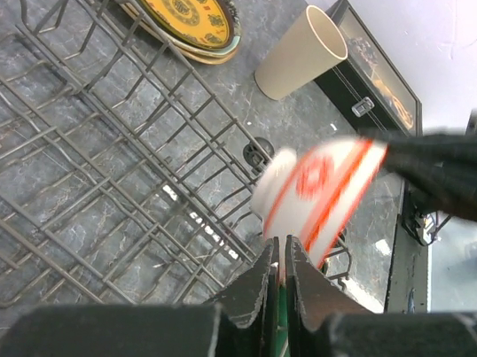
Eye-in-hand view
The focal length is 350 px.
If an object at the centre and the tall beige cup were listed from left to right, would the tall beige cup be listed before or after the centre object?

after

Where would you grab the tall beige cup, its right or left side, to pull it out toward the nearest side edge of the image?

right

